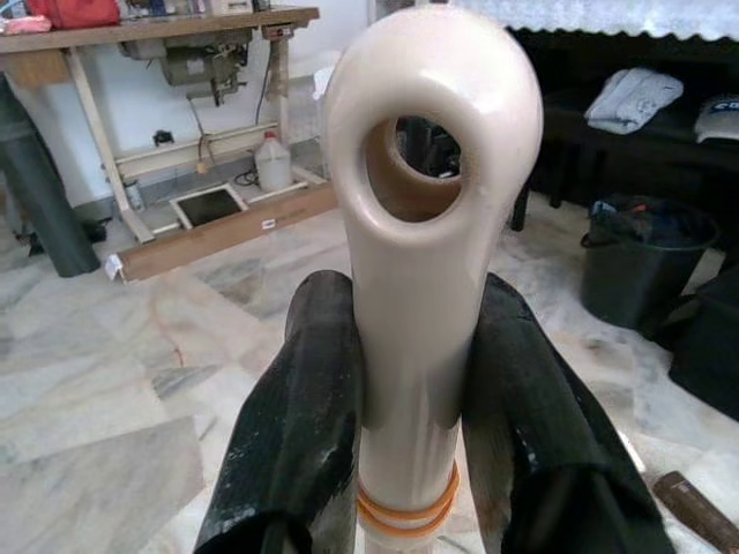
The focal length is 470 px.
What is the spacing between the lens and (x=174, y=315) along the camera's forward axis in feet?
4.306

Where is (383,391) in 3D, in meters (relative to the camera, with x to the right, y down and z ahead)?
(0.002, 0.020, 0.080)

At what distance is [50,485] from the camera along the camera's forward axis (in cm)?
92.7

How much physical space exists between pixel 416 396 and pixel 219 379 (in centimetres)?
112.5

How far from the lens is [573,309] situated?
1283 millimetres

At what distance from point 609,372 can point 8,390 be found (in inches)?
56.69

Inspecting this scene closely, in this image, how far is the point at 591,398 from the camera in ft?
0.214

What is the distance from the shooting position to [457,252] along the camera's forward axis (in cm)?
6.3

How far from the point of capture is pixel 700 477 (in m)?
0.887

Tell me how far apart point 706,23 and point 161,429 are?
1556mm

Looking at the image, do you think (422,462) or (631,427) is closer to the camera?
(422,462)

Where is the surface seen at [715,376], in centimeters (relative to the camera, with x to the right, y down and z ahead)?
(72.5, 20.9, 97.9)

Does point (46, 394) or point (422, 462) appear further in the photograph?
point (46, 394)

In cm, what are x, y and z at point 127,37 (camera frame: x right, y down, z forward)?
(-69.9, -68.5, 130.7)

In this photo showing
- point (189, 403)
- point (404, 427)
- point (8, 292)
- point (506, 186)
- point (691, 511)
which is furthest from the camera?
point (8, 292)

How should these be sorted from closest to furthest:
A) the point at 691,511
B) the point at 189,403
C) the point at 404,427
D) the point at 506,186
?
the point at 506,186
the point at 404,427
the point at 691,511
the point at 189,403

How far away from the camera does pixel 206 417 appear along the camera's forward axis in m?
1.030

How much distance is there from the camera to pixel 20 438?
101.1 centimetres

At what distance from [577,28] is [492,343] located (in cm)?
150.2

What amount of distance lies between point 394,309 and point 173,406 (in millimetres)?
1128

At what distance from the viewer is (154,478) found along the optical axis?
3.040 feet

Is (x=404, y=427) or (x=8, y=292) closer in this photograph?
(x=404, y=427)

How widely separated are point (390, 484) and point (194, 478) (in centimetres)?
96.9
